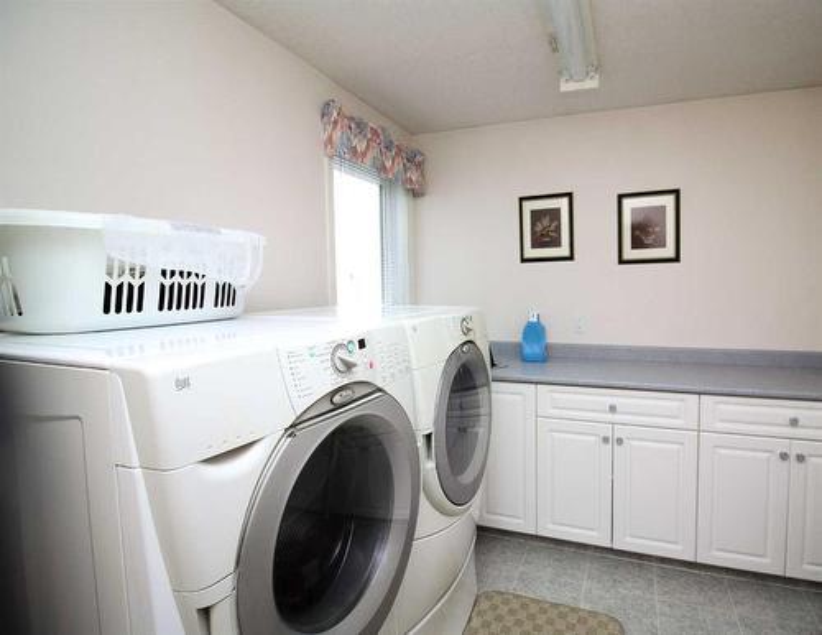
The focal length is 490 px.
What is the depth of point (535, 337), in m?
2.81
